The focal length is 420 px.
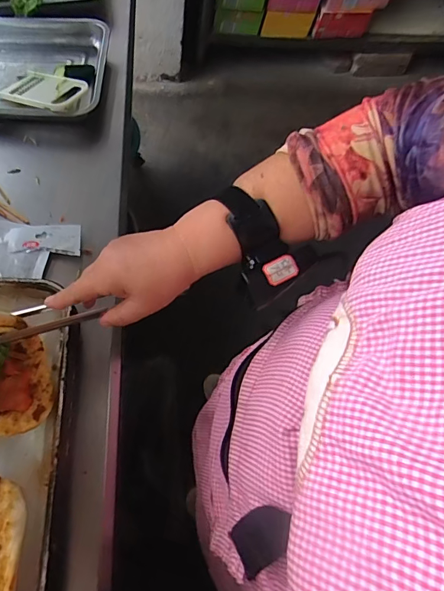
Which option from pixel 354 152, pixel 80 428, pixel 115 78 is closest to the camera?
pixel 354 152

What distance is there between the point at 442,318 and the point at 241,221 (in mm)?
172

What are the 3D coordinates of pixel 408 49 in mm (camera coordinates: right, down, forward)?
(839, -1181, 2142)

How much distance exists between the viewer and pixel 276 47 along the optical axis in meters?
2.024

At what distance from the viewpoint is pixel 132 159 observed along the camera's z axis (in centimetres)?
159.7

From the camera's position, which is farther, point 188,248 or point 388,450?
point 188,248

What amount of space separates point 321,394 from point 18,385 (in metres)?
0.298

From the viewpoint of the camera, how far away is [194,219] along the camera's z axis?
1.225 feet

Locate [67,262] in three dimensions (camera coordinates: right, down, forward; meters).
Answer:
(-0.218, -0.049, 0.548)

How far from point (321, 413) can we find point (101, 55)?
702mm

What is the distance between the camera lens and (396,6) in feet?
6.466

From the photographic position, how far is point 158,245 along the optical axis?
1.184 feet

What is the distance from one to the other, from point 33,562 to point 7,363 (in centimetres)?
18.1

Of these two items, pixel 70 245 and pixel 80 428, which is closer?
pixel 80 428

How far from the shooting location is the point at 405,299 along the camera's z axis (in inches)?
10.04

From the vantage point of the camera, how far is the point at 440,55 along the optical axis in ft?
7.264

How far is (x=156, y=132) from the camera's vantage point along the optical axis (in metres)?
1.765

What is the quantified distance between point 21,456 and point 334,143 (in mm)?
409

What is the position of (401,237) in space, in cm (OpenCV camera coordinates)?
(10.4, -3.8, 28.6)

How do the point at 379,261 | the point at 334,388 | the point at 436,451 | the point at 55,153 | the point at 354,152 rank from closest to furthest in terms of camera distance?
the point at 436,451, the point at 334,388, the point at 379,261, the point at 354,152, the point at 55,153

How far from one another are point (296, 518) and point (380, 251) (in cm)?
16.6

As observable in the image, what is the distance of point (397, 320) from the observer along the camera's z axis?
9.97 inches

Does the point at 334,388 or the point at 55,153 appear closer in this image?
the point at 334,388
